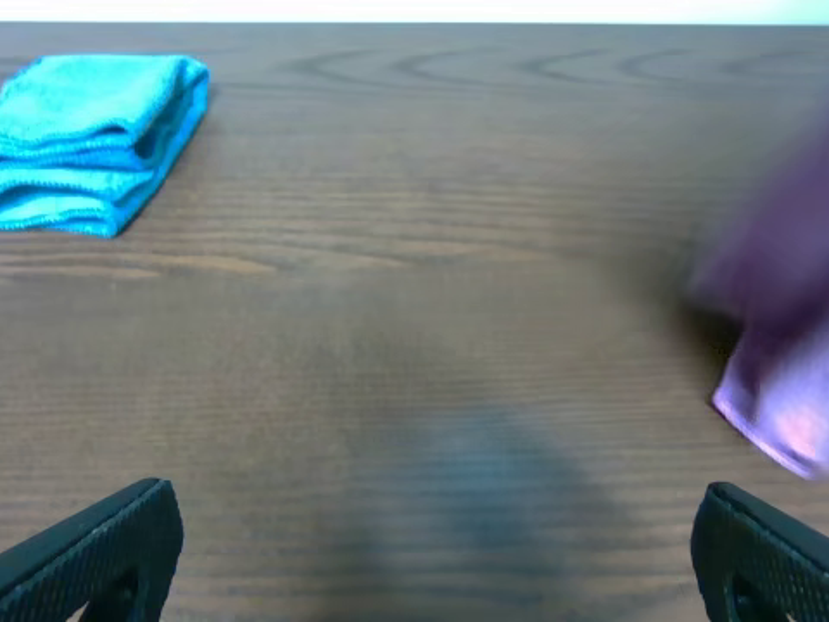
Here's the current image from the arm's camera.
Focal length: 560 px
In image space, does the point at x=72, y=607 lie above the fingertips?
no
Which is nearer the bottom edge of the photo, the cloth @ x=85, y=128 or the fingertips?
the fingertips
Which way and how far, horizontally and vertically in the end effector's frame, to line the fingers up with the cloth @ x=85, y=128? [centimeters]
left: 19.4 centimeters; up: 2.8 centimeters
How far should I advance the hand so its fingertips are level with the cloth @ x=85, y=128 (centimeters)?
25.2 centimeters
